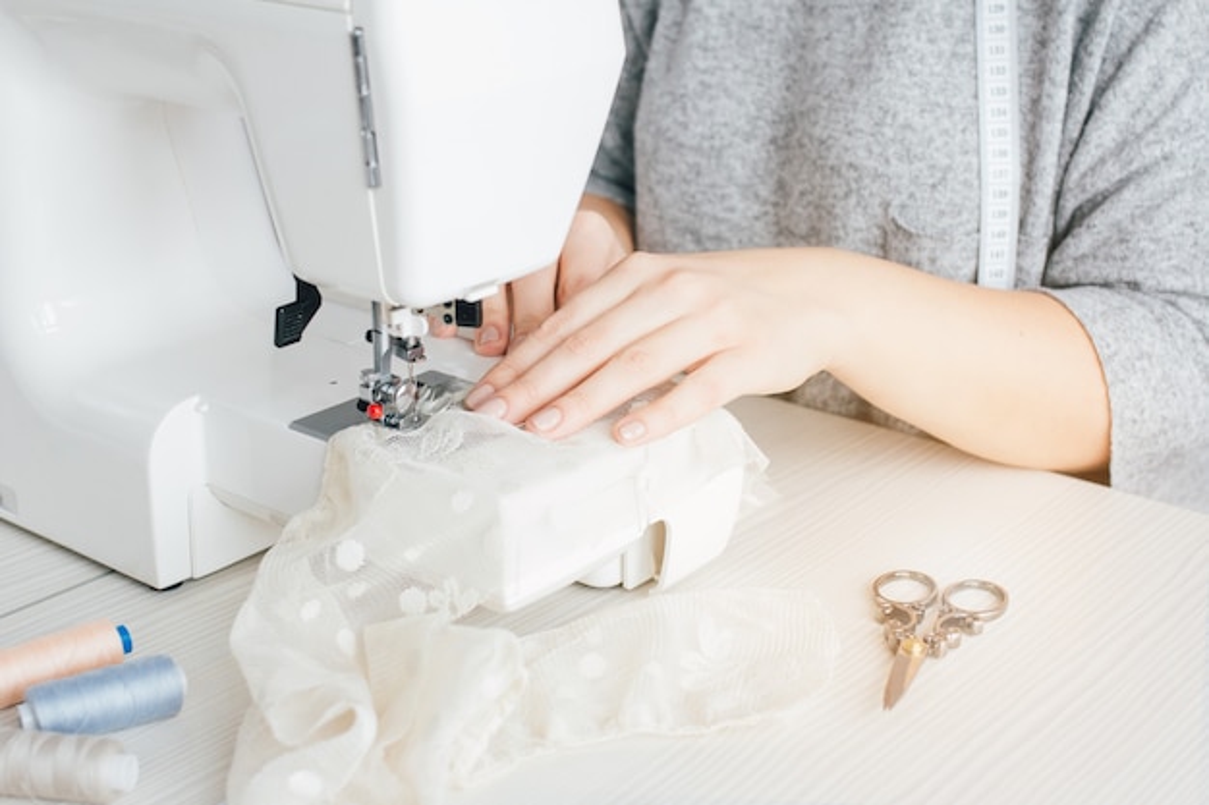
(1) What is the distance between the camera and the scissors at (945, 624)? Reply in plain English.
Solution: Close to 36.3 in.
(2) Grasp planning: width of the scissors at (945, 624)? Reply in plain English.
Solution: 1.9 in wide.
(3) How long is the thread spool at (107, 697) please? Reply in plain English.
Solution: Roughly 2.5 in at its longest.
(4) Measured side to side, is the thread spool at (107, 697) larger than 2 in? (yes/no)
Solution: No
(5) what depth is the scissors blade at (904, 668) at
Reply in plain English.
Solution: The scissors blade at (904, 668) sits about 34.7 in away.
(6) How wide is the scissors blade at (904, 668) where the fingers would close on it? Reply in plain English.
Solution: Probably around 0.4 in.
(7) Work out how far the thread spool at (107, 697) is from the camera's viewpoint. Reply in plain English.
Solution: Around 33.4 in.
